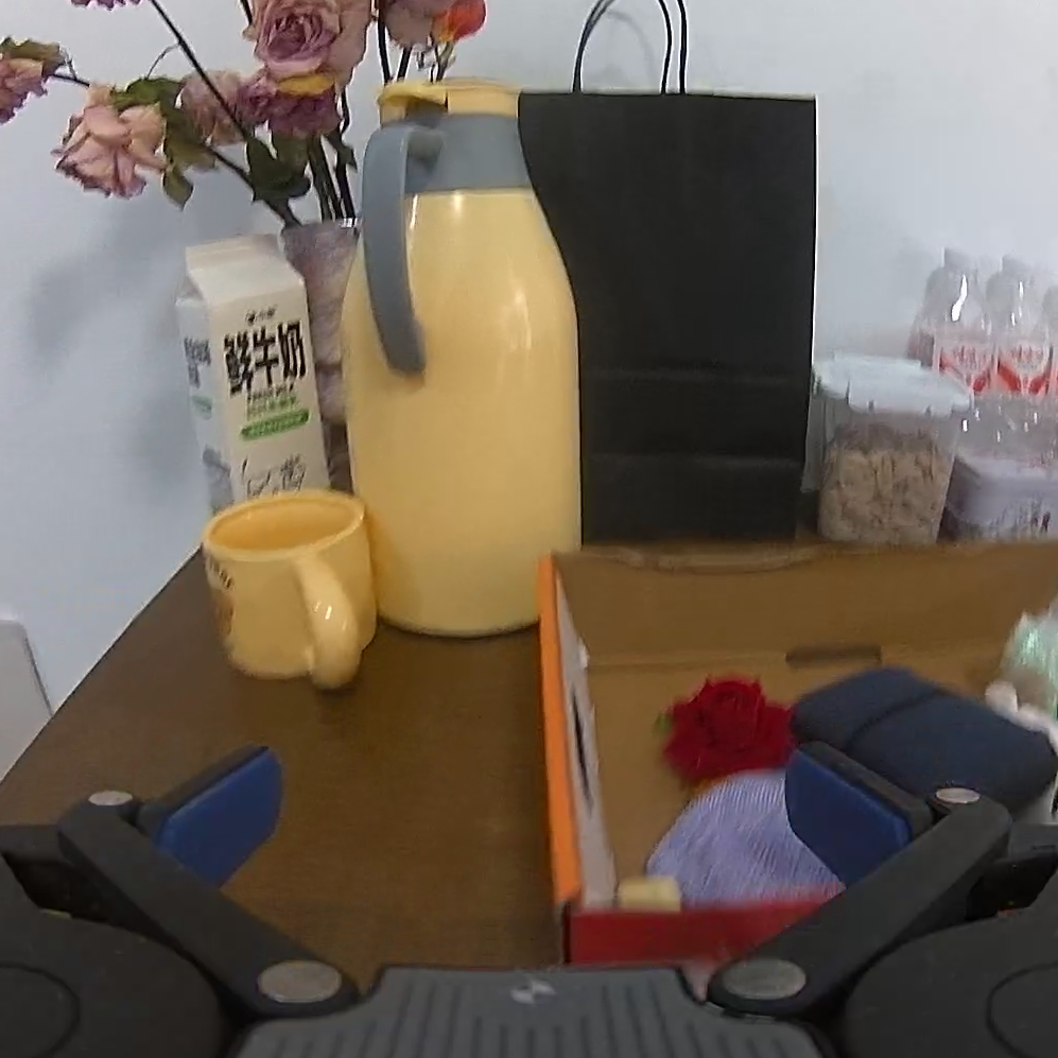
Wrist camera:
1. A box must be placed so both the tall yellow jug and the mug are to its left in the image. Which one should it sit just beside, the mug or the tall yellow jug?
the tall yellow jug
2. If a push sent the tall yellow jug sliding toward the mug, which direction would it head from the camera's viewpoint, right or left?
left
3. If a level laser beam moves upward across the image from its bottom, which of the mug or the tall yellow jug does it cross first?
the mug
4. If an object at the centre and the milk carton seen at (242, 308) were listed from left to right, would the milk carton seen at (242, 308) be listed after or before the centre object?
before
